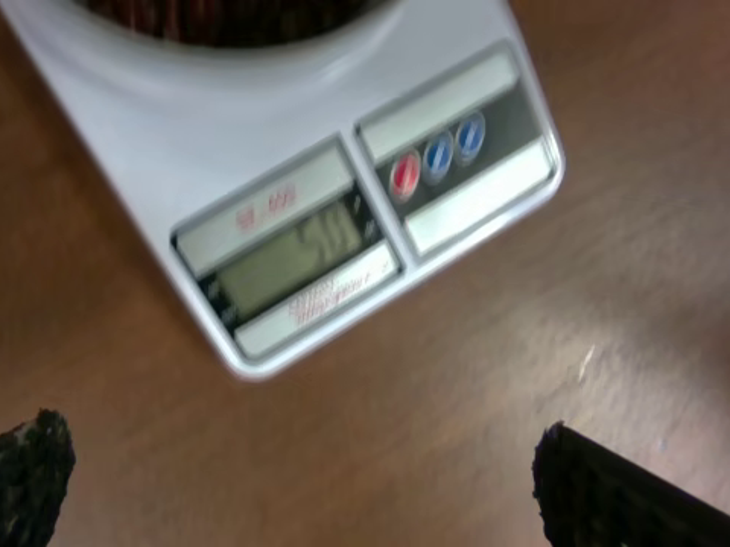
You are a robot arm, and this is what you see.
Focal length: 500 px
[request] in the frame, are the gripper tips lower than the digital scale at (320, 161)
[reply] yes
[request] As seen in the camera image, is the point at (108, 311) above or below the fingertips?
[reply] above
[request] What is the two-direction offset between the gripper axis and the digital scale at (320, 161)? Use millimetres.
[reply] right by 3 mm and up by 32 mm
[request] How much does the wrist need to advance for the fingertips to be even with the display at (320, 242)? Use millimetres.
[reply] ~92 mm
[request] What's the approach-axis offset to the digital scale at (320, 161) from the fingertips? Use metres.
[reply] ~0.10 m
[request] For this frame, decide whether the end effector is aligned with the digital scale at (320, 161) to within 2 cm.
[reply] no
